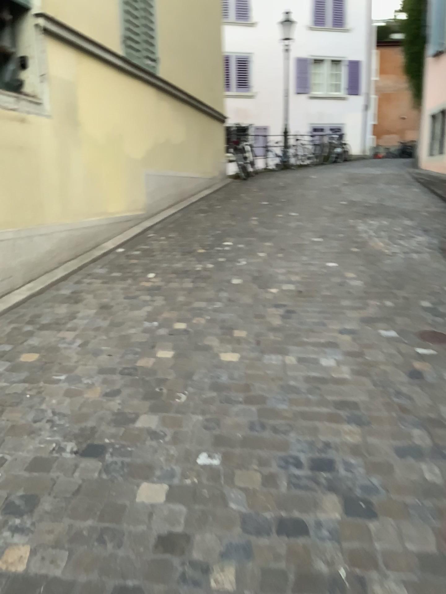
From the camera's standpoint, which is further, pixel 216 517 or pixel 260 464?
pixel 260 464

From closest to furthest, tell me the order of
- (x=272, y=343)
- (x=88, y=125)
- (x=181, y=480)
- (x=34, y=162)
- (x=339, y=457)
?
(x=181, y=480) → (x=339, y=457) → (x=272, y=343) → (x=34, y=162) → (x=88, y=125)

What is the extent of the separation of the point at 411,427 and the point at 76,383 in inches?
61.3

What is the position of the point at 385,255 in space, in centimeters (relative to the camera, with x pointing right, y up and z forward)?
(150, 32, 455)

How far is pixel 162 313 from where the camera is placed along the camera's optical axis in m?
3.33

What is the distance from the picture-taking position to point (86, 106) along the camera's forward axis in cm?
478

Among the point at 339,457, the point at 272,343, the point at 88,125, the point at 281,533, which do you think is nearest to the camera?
the point at 281,533

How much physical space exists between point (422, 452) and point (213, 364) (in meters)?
1.11

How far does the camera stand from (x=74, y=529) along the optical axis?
1.58 m

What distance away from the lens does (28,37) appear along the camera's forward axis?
393 cm

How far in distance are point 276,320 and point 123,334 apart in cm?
97

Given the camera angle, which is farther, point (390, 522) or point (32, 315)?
point (32, 315)

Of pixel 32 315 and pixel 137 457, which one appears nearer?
pixel 137 457

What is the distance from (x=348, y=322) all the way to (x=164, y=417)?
147cm

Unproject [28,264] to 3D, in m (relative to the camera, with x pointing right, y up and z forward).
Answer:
(-1.48, 0.20, 3.79)

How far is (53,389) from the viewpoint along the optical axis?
7.84ft

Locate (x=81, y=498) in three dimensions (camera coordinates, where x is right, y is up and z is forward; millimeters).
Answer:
(-483, -715, 1703)

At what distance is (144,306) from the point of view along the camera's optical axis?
11.3 ft

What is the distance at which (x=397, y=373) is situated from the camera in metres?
2.50

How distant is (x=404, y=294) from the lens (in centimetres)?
358

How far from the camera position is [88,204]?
15.9ft

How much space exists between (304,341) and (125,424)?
3.98 feet

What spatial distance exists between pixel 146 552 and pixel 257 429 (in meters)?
0.73
